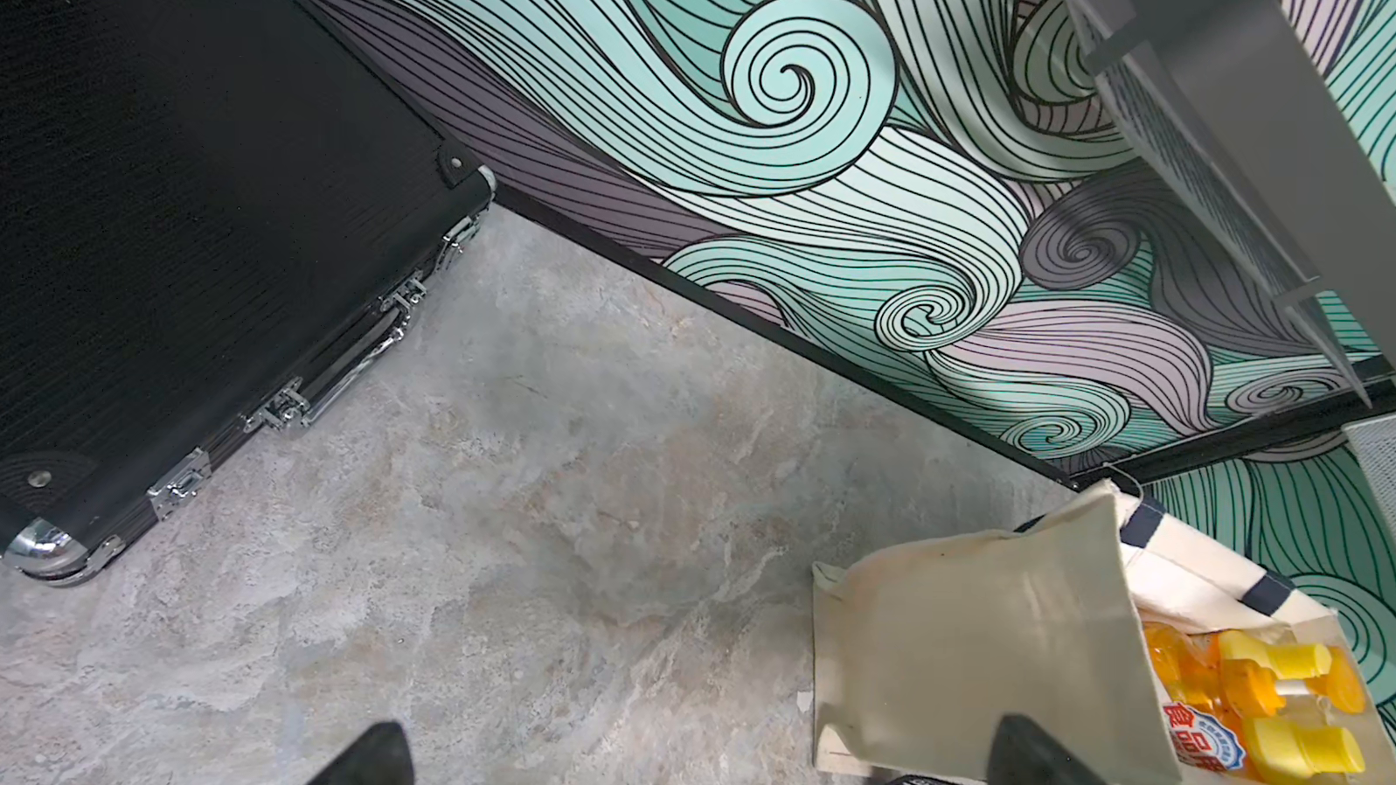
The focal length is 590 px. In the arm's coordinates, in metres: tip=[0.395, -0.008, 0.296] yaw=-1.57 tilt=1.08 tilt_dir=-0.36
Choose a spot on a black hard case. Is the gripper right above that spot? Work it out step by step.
Black hard case: at (142, 231)
Where the gripper would land: (395, 744)
Error right in the image ≈ -0.164 m
Error up in the image ≈ 0.196 m
Image right, in the arm's axes = (cos(yaw), sin(yaw)) = (cos(-1.57), sin(-1.57)) = (0.001, -1.000)
Image up, in the arm's axes = (-sin(yaw), cos(yaw)) = (1.000, 0.001)
Move = error right × image right + error up × image up = -0.164 × (0.001, -1.000) + 0.196 × (1.000, 0.001) = (0.196, 0.164) m
Target = tip + move = (0.395, -0.008) + (0.196, 0.164) = (0.591, 0.156) m
Length of the move = √(0.196² + 0.164²) = 0.256 m
Lined up (within 0.02 m)? 0.256 ≥ 0.02, so no
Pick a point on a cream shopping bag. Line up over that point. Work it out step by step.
Cream shopping bag: at (959, 649)
Where the gripper would land: (395, 744)
Error right in the image ≈ 0.302 m
Error up in the image ≈ 0.049 m
Image right, in the arm's axes = (cos(yaw), sin(yaw)) = (cos(-1.57), sin(-1.57)) = (0.001, -1.000)
Image up, in the arm's axes = (-sin(yaw), cos(yaw)) = (1.000, 0.001)
Move = error right × image right + error up × image up = 0.302 × (0.001, -1.000) + 0.049 × (1.000, 0.001) = (0.049, -0.302) m
Target = tip + move = (0.395, -0.008) + (0.049, -0.302) = (0.444, -0.310) m
Length of the move = √(0.049² + (-0.302)²) = 0.306 m
Lined up already (within 0.02 m)? 0.306 ≥ 0.02, so no
